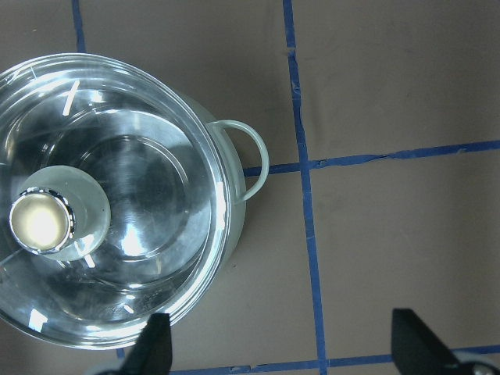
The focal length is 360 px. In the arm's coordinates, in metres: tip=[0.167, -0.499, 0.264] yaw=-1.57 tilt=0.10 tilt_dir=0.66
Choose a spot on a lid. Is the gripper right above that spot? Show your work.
Lid: at (148, 202)
Going straight down, the gripper lands at: (276, 234)
Gap right in the image ≈ -0.139 m
Gap up in the image ≈ 0.040 m
Image right, in the arm's axes = (cos(yaw), sin(yaw)) = (cos(-1.57), sin(-1.57)) = (0.001, -1.000)
Image up, in the arm's axes = (-sin(yaw), cos(yaw)) = (1.000, 0.001)
Move = gap right × image right + gap up × image up = -0.139 × (0.001, -1.000) + 0.040 × (1.000, 0.001) = (0.040, 0.139) m
Goal = tip + move = (0.167, -0.499) + (0.040, 0.139) = (0.207, -0.360) m
Distance to move = √(0.040² + 0.139²) = 0.145 m
Lined up (within 0.02 m)? 0.145 ≥ 0.02, so no
